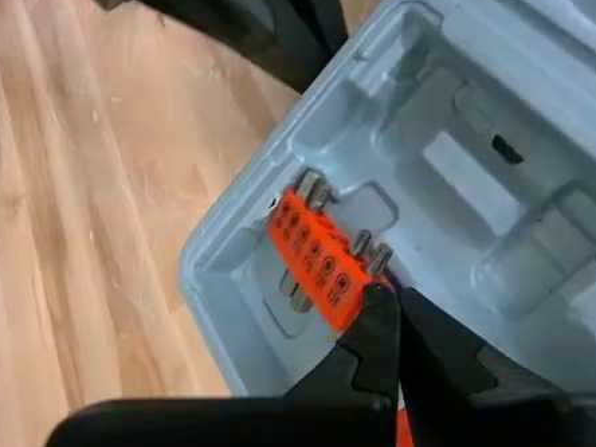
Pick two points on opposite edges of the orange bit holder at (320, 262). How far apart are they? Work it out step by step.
Actual size ≈ 1.9 cm
Opposite edges: (294, 279), (344, 234)
Apparent size = √((344 - 294)² + (279 - 234)²) = 67 px
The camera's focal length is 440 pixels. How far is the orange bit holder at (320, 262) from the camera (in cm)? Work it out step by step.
Distance = focal length × actual size / apparent size = 440 × 1.9 / 67 = 12.5 cm
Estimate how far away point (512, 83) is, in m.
0.10
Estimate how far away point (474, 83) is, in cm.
11.8
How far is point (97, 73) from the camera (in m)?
0.24
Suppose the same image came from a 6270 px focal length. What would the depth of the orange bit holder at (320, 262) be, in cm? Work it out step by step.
Distance = focal length × actual size / apparent size = 6270 × 1.9 / 67 = 177.8 cm
